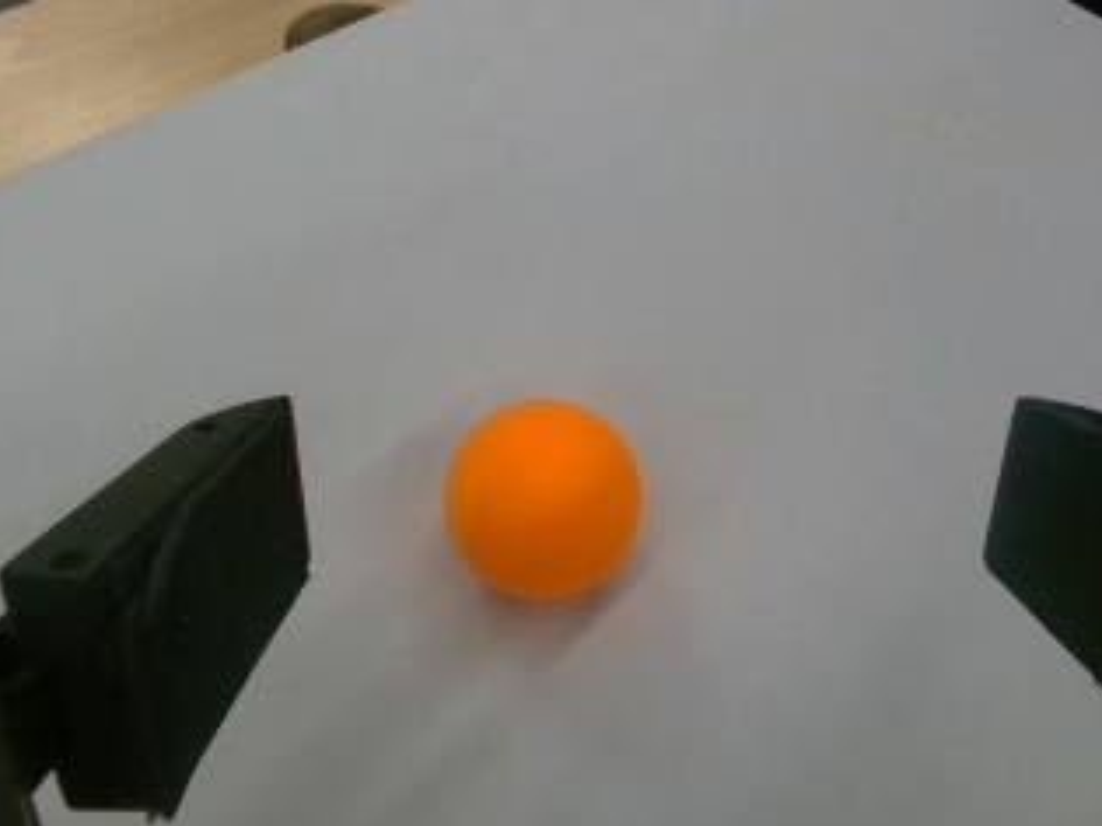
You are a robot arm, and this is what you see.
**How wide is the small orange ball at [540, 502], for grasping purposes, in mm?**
38 mm

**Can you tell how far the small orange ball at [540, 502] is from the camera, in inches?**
5.6 in

